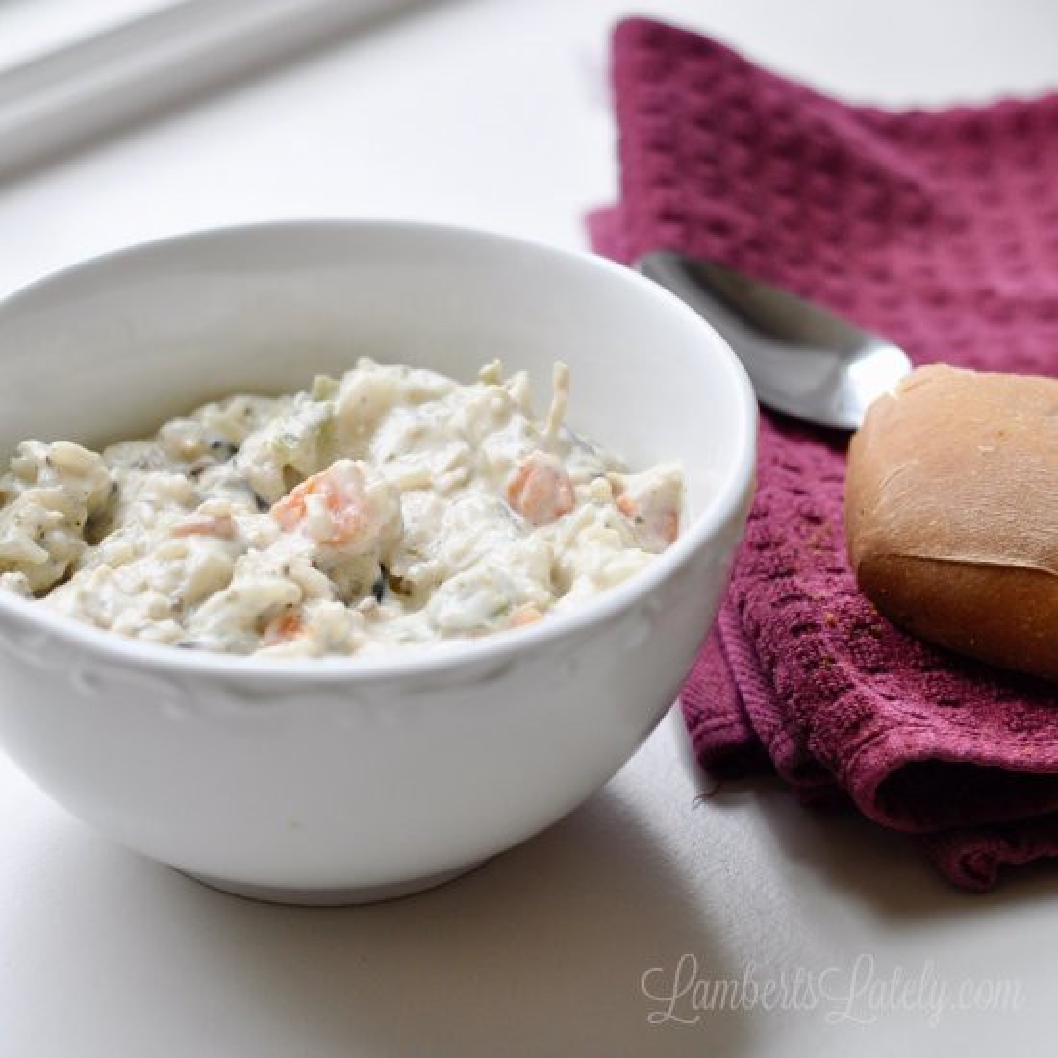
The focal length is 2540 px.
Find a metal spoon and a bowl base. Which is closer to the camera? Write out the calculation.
Metal spoon: pixel (785, 341), depth ≈ 58.7 cm
Bowl base: pixel (331, 895), depth ≈ 45.5 cm
Depths: 45.5 < 58.7
Answer: bowl base
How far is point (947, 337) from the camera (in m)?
0.604
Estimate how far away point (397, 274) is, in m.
0.523
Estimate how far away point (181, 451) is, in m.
0.503
